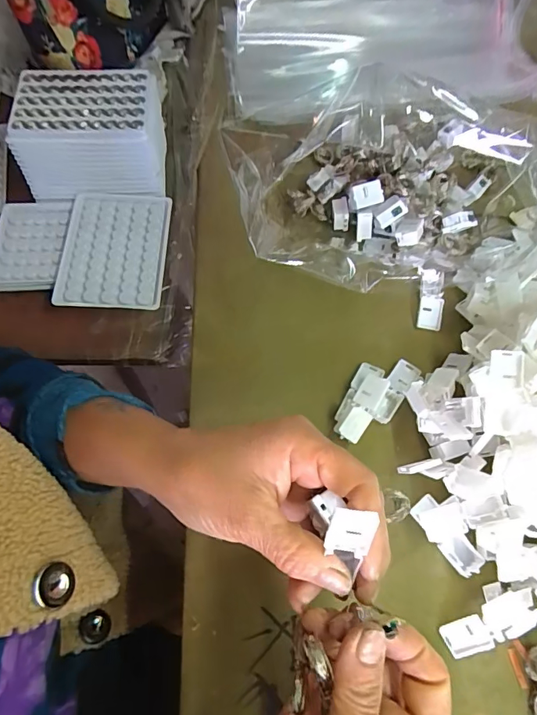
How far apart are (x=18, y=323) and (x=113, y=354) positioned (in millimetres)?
98

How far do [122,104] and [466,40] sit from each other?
405 mm

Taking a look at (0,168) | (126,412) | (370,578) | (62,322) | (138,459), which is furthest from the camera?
(0,168)

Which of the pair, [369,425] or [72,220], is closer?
[369,425]

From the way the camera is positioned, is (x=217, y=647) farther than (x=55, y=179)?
No

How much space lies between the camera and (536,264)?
376 mm

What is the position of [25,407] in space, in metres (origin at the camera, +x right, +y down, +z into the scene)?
(-0.160, 0.033, 0.303)

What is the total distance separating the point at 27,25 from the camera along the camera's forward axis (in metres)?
0.43

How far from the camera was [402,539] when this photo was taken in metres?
0.31

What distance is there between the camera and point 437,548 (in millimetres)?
312

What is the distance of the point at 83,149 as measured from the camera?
1.372ft

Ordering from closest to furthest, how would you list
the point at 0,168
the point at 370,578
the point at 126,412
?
the point at 370,578 < the point at 126,412 < the point at 0,168

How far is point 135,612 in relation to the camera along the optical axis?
38.5 centimetres

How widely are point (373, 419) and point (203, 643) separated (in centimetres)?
19.0

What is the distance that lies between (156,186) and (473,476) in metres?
0.38

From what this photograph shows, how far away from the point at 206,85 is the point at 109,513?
45.6 cm

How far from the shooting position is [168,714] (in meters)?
0.42

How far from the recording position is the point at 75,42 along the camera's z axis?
462 millimetres

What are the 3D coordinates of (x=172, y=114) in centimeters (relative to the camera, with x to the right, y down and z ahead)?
(-10.9, -27.6, 52.3)

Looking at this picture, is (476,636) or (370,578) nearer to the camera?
(370,578)

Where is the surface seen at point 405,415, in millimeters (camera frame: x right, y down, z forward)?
(106, 44, 353)

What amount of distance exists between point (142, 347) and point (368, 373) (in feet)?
0.67

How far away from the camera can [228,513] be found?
0.22 meters
